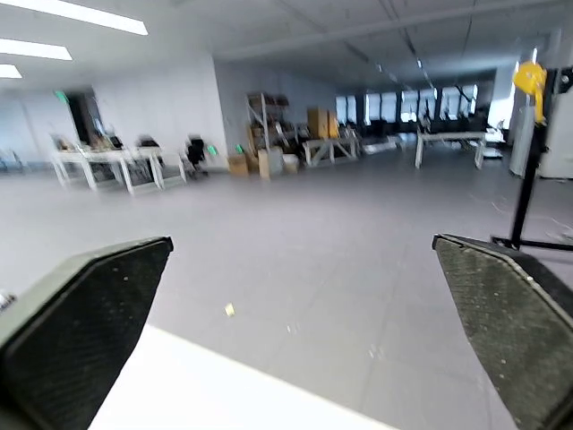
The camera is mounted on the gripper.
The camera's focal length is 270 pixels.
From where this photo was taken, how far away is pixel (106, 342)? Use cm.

approx. 6.9 cm

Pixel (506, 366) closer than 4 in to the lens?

yes

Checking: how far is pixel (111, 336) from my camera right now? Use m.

approx. 0.071 m

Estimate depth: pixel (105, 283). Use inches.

approx. 2.7 in

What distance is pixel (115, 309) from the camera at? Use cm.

approx. 7.2 cm

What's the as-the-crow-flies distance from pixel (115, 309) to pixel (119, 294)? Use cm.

approx. 0.4 cm

